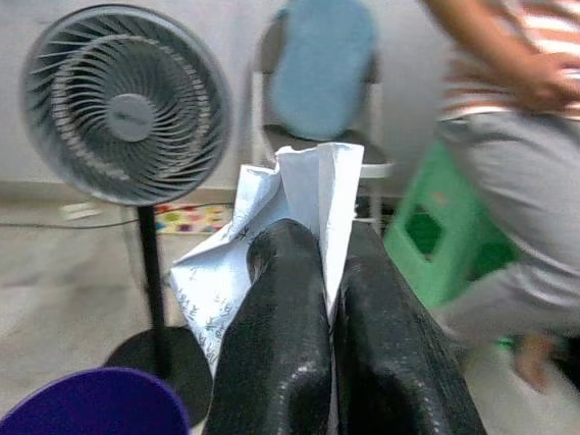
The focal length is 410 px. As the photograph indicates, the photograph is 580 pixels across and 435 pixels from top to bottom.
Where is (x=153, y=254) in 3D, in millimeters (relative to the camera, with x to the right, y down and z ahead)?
(-254, 69, 774)

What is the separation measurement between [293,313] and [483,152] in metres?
0.820

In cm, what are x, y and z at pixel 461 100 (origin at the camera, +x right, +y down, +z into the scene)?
(35.0, -23.9, 85.5)

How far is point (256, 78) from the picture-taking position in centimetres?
127.1

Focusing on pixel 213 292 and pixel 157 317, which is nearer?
pixel 213 292

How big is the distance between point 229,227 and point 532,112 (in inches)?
31.81

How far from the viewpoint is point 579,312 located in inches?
25.56

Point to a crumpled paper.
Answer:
[265, 221]

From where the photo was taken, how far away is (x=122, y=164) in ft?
1.859

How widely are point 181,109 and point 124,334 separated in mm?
708

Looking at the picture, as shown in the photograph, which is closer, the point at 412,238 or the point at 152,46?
the point at 152,46

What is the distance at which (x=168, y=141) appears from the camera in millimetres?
560

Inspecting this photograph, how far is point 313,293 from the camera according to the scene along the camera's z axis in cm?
6.4

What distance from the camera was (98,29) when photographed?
494 millimetres

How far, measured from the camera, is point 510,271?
2.392 ft

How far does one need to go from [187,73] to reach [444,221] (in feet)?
2.284

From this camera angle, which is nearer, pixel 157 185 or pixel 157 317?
pixel 157 185

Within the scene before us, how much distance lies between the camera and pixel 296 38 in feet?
4.036
